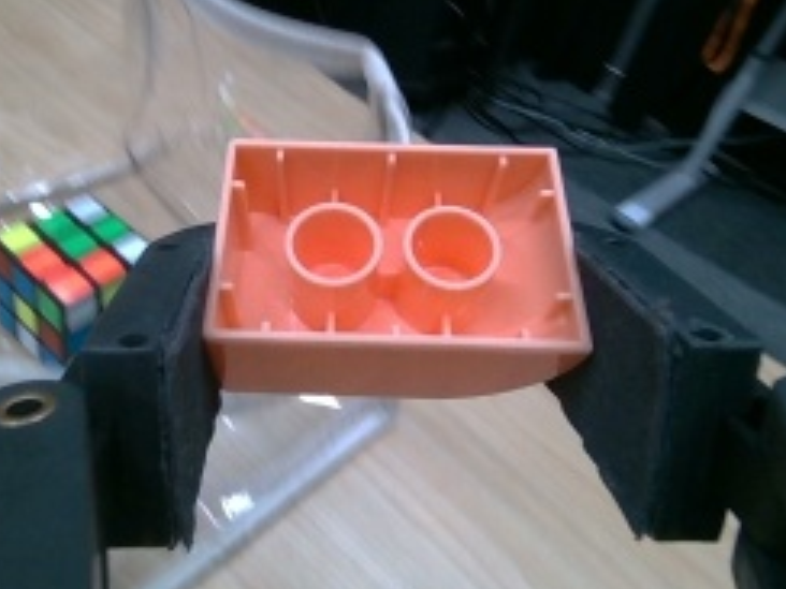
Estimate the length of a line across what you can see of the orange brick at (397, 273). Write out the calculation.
True size ≈ 3.1 cm
Edge pixels: (394, 394), (401, 146)
Apparent size = √((401 − 394)² + (394 − 146)²) = 248 px
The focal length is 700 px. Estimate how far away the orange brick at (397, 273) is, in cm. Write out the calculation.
Depth = focal length × true size / apparent size = 700 × 3.1 / 248 = 8.8 cm
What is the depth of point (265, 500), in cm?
30.0
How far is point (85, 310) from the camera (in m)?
0.305
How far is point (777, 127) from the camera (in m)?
1.729
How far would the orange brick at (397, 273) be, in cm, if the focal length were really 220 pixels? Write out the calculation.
Depth = focal length × true size / apparent size = 220 × 3.1 / 248 = 2.8 cm
